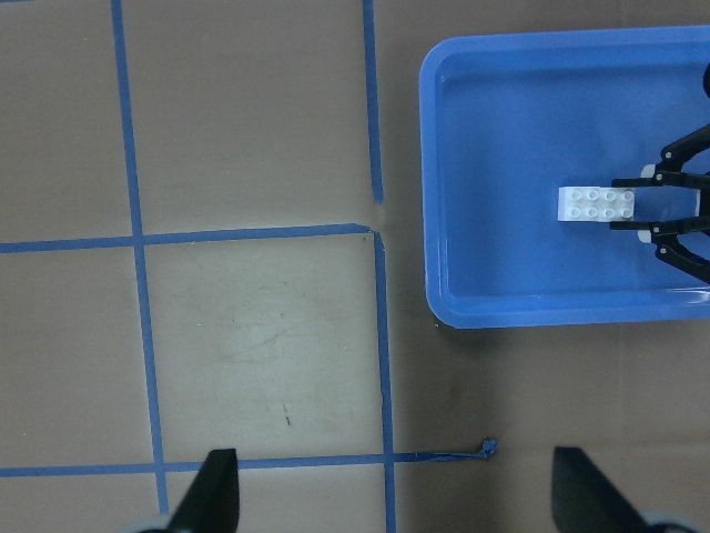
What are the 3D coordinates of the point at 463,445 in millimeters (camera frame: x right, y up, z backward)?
(108, -182, -530)

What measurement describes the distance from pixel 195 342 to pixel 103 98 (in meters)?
0.255

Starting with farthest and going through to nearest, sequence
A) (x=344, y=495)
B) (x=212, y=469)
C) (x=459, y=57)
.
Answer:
(x=344, y=495) → (x=459, y=57) → (x=212, y=469)

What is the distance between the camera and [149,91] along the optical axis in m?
0.497

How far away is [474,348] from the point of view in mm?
519

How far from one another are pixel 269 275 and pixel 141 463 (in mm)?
241

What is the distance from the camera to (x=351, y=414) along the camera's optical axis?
0.528m

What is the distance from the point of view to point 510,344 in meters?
0.518

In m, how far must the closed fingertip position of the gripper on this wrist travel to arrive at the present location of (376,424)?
0.383

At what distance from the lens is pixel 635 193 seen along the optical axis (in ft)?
1.630

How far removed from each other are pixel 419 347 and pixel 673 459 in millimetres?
288

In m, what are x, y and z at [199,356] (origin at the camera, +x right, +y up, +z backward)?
(-0.162, -0.090, -0.525)

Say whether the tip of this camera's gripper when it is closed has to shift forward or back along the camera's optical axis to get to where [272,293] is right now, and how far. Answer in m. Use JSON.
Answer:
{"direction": "forward", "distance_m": 0.356}

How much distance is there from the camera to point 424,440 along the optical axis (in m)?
0.530

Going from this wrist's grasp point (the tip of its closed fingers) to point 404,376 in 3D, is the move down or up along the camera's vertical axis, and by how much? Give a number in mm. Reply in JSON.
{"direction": "down", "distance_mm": 53}

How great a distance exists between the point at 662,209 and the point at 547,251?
0.117 m

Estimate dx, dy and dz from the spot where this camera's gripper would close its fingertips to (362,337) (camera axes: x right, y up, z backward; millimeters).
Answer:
(-8, -12, -359)

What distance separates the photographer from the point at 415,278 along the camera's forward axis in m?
0.512

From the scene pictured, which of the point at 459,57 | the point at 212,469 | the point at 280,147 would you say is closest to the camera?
the point at 212,469

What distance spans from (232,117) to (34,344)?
1.012ft

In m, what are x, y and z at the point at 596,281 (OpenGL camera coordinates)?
(0.235, -0.013, -0.507)

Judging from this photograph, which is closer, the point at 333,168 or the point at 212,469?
the point at 212,469

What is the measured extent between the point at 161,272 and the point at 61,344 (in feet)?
0.426

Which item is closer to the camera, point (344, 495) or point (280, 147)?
point (280, 147)

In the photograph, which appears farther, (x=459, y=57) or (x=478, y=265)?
(x=478, y=265)

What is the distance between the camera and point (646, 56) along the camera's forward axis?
47.5 cm

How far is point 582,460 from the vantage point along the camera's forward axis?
0.134m
